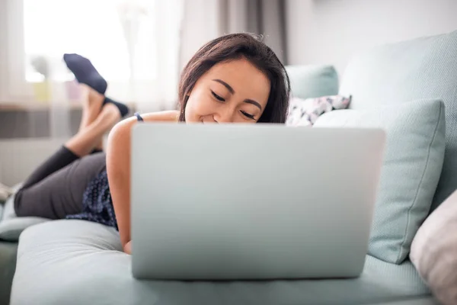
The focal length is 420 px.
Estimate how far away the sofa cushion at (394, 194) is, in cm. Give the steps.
Edge pixels: (387, 105), (387, 262)
Actual span ≈ 32.7 cm
Span in pixels = 262 - 105 = 157 px
Depth = focal length * actual span / span in pixels = 420 * 32.7 / 157 = 87.5 cm
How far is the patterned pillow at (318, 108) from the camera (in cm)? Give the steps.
Edge pixels: (288, 111), (348, 107)
Actual span ≈ 22.3 cm
Span in pixels = sqrt((348 - 288)^2 + (111 - 107)^2) = 60 px
Depth = focal length * actual span / span in pixels = 420 * 22.3 / 60 = 156.1 cm
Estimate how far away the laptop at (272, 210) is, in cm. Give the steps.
Edge pixels: (130, 198), (375, 198)
Actual span ≈ 34.6 cm
Span in pixels = 375 - 130 = 245 px
Depth = focal length * actual span / span in pixels = 420 * 34.6 / 245 = 59.3 cm
